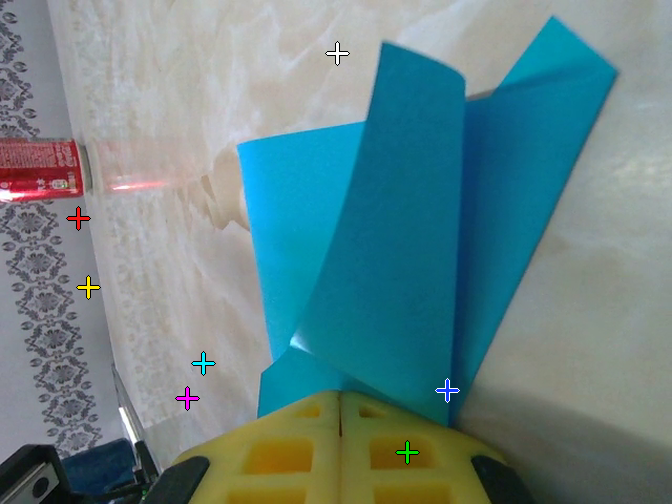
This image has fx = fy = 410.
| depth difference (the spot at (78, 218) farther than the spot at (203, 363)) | 39.6 centimetres |
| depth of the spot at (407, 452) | 7.2 centimetres |
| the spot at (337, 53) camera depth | 8.2 centimetres |
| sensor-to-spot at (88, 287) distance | 62.8 centimetres |
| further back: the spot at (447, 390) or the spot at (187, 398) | The spot at (187, 398) |
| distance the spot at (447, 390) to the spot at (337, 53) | 6.8 centimetres |
